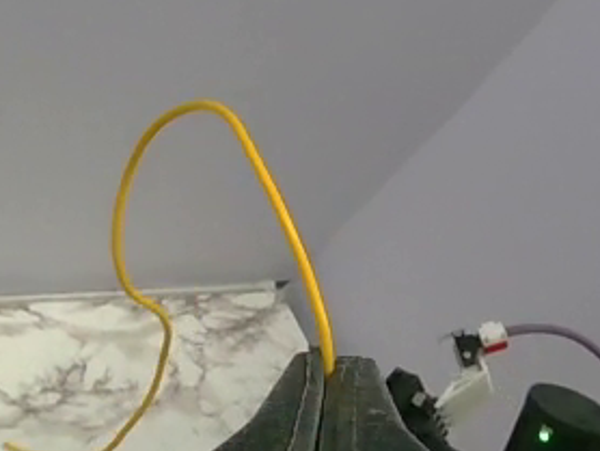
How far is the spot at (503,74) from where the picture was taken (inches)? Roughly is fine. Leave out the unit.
36
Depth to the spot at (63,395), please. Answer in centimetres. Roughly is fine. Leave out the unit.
80
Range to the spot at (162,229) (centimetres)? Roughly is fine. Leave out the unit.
89
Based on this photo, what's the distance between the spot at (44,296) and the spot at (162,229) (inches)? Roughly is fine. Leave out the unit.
5
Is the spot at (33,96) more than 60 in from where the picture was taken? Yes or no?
no
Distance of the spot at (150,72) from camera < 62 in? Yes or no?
yes
